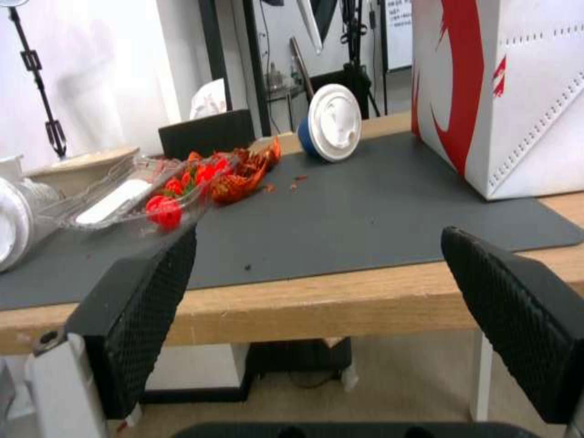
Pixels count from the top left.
**i need the depth for pixel <406, 215>
A rough figure will do.**
27 cm

**Estimate the camera's range to pixel <218, 107>. A rough figure will do.**
79 cm

**Pixel <424, 364> — depth? A rough figure will do.**
115 cm

**Pixel <406, 215> and pixel <13, 196>: distance? A rough figure will do.**
43 cm

**Is distance camera to pixel <261, 331> smaller than 40 cm? Reply YES or NO.**
YES

